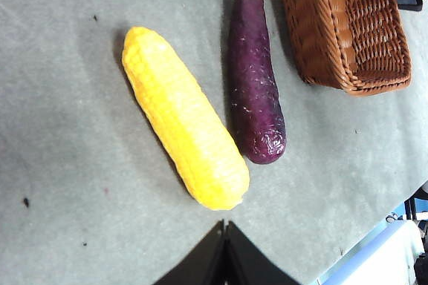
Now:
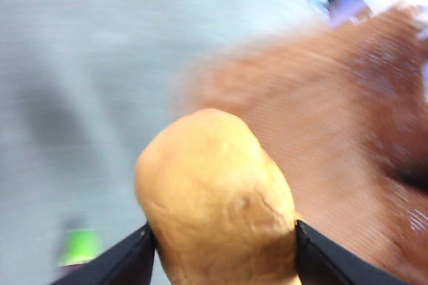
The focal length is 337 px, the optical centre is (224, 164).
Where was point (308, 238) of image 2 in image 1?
moved
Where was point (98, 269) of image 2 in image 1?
on the gripper
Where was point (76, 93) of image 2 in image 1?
out of view
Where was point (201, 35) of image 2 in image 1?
out of view
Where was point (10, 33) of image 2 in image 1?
out of view
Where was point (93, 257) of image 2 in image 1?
on the gripper
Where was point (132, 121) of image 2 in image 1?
out of view
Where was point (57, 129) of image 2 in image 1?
out of view
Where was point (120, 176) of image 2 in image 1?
out of view
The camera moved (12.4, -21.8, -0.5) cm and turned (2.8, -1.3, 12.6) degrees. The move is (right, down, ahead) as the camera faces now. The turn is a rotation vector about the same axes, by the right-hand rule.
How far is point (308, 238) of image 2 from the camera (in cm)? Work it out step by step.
In image 1: it moved, so can't triangulate
Depth by eye ≈ 13.7 cm
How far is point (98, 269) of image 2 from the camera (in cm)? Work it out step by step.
In image 1: it moves with the camera, so can't triangulate
Depth by eye ≈ 11.3 cm
